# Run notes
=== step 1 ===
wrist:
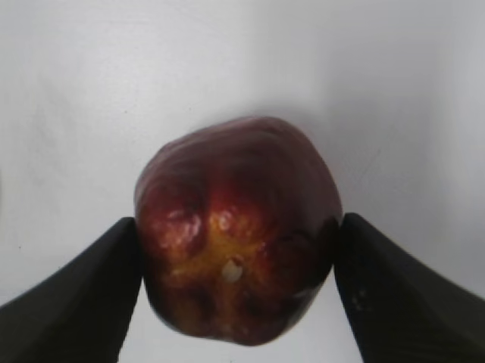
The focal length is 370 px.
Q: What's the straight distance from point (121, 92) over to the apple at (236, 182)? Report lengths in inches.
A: 3.2 inches
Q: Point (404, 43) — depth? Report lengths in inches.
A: 5.8 inches
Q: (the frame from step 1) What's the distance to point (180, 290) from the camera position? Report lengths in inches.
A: 3.8 inches
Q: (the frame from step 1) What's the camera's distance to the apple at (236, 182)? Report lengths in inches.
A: 3.8 inches
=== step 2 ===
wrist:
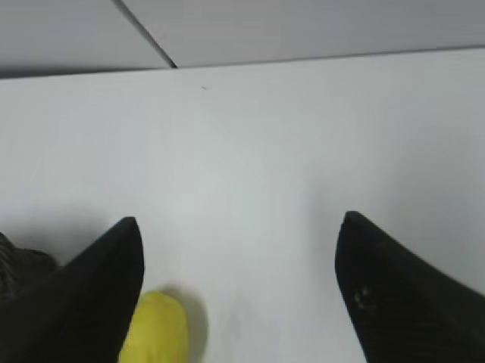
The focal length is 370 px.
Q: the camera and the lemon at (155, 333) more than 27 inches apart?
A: No
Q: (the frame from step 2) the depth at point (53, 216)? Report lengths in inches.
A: 15.2 inches
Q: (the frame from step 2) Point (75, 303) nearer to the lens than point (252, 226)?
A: Yes
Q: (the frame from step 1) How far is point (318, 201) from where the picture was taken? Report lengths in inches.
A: 4.4 inches
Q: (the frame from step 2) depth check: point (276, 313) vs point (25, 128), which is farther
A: Point (25, 128)
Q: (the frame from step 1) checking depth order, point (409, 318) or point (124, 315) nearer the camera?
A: Point (409, 318)
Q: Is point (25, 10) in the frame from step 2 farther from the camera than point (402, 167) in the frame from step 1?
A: Yes
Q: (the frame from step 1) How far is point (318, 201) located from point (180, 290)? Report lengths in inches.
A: 1.8 inches
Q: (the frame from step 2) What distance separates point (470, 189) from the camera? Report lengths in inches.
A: 13.0 inches
